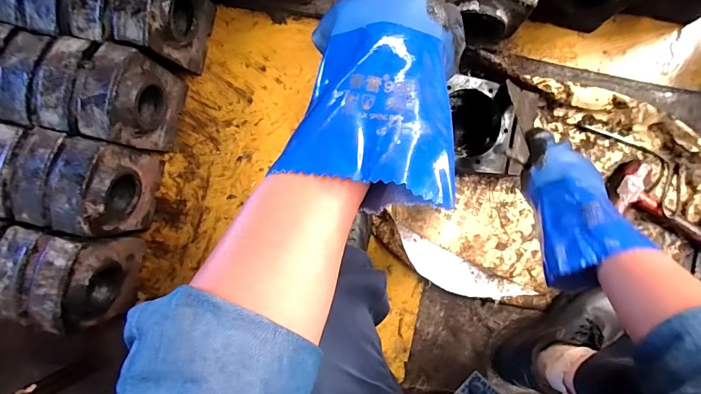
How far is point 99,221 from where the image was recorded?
624mm

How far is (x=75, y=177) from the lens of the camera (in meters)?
0.59

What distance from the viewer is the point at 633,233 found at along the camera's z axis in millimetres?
384

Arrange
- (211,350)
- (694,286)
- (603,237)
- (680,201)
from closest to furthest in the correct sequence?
(211,350) → (694,286) → (603,237) → (680,201)

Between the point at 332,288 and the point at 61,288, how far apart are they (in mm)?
574

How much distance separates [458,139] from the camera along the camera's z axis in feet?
2.37

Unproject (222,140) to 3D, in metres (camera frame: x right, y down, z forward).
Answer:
(-0.252, -0.111, 0.746)

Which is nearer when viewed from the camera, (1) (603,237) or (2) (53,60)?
(1) (603,237)

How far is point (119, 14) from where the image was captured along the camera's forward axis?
0.58 meters

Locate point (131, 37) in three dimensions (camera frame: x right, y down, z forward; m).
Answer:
(-0.338, -0.246, 0.588)

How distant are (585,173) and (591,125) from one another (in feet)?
1.04

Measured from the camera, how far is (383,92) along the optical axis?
22.6 cm

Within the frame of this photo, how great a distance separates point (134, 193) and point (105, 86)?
7.86 inches

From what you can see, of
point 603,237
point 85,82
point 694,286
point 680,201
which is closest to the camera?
point 694,286

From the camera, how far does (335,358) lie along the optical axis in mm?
277

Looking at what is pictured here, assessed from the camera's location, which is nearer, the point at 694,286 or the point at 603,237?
the point at 694,286

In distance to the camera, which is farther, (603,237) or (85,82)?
(85,82)

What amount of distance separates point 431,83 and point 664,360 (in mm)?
278

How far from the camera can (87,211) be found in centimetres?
59.3

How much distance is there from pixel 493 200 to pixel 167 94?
2.076 ft

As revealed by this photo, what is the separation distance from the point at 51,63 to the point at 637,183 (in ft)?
3.19

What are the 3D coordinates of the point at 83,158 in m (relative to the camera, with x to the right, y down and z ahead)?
(-0.410, -0.059, 0.583)

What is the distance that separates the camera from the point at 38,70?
0.58 metres
